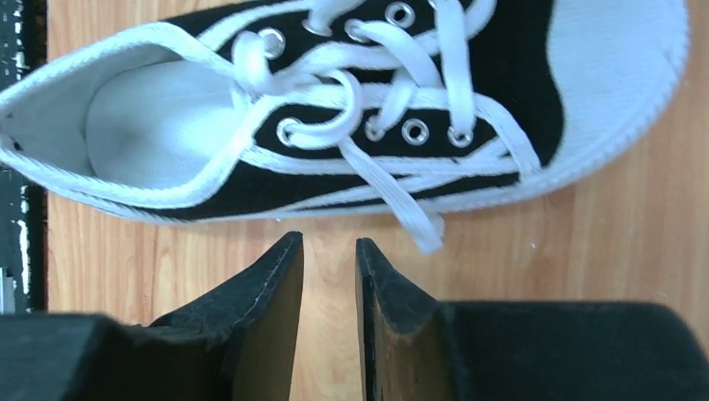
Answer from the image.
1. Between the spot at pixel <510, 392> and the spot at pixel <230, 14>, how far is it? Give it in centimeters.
About 12.7 centimeters
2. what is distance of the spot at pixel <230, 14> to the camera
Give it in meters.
About 0.123 meters
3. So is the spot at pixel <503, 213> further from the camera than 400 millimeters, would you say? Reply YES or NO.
NO
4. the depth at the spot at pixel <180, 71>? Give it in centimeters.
About 14.7 centimeters
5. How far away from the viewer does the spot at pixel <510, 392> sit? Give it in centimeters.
About 3.0 centimeters
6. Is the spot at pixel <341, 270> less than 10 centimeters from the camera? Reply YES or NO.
NO
